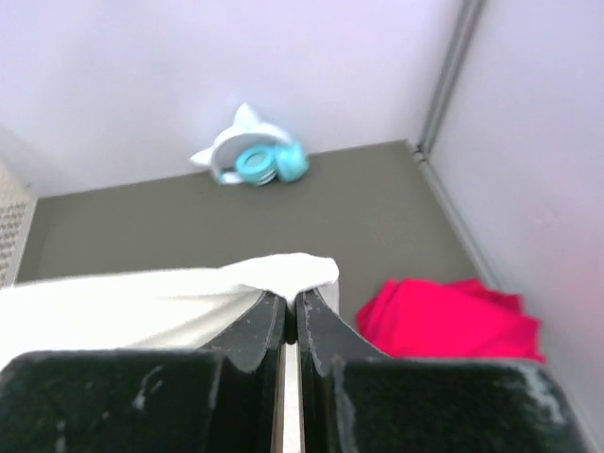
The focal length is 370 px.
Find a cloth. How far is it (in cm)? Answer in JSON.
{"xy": [418, 318], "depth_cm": 55.3}
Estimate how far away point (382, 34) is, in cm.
63.9
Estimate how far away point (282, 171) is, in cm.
73.7
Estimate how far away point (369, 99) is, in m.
0.745
